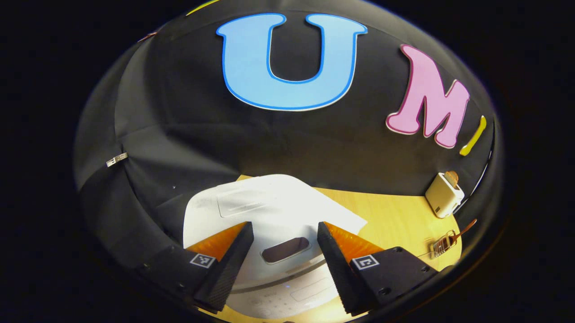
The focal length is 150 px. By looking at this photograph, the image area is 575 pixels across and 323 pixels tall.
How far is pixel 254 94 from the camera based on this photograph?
0.933 feet

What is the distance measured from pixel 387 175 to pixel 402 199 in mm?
248

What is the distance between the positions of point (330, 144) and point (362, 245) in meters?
0.310

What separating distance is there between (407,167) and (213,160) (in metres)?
0.696

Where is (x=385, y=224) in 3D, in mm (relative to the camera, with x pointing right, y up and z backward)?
(354, -240, -388)

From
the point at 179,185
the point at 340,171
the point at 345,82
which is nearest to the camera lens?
the point at 345,82

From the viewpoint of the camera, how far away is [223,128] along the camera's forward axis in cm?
36.5

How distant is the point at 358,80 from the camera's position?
226 millimetres

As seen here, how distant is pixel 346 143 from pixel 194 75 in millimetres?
461

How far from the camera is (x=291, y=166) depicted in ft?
1.465

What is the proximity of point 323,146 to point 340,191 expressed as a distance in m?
0.283

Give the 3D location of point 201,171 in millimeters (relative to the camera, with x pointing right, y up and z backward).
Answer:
(-348, -29, -516)

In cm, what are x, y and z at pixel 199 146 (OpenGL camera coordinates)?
(-30.3, 7.5, -43.1)

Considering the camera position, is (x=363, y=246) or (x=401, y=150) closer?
(x=363, y=246)

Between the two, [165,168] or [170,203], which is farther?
[170,203]

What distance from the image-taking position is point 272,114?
1.047 feet

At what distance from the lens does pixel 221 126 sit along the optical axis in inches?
14.23

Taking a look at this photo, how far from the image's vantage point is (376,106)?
259 millimetres

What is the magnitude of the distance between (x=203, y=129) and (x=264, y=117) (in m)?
0.204

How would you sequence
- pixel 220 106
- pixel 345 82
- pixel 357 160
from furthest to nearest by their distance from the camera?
pixel 357 160 > pixel 220 106 > pixel 345 82

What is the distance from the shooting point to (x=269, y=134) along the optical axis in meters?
0.365

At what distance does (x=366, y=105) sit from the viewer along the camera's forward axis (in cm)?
26.5

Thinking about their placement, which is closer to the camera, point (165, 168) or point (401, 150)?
point (401, 150)
